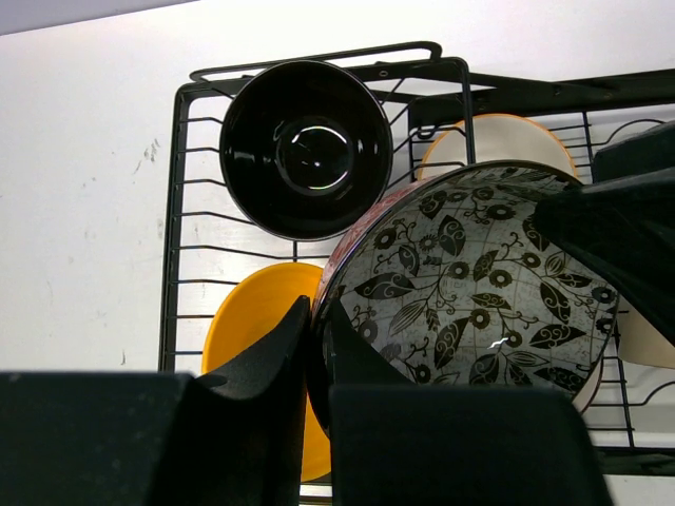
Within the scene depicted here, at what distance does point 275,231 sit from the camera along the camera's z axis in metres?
0.274

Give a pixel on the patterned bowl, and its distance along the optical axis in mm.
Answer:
(475, 285), 181 mm

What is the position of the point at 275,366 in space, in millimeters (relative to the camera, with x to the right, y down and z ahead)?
(-12, 23, 84)

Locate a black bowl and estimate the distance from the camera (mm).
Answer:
[306, 148], 302 mm

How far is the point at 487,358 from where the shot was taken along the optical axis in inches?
7.08

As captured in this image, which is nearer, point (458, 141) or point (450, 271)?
point (450, 271)

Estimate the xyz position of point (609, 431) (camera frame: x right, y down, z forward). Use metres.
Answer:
(0.214, 0.138, 0.320)

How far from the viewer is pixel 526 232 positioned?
0.163m

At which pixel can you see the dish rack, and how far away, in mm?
(178, 211), 293 mm

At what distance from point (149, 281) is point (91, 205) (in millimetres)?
112

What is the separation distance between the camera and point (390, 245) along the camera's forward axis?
166 millimetres

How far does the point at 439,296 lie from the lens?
18.3cm

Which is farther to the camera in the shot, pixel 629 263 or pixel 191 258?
pixel 191 258

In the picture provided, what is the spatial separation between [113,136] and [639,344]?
52.8 centimetres

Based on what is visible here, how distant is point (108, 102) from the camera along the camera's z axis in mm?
455

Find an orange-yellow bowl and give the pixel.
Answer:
[248,337]

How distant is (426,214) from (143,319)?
346 mm

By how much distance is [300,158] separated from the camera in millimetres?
304

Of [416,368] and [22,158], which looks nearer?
[416,368]

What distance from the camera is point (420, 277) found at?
7.04 inches
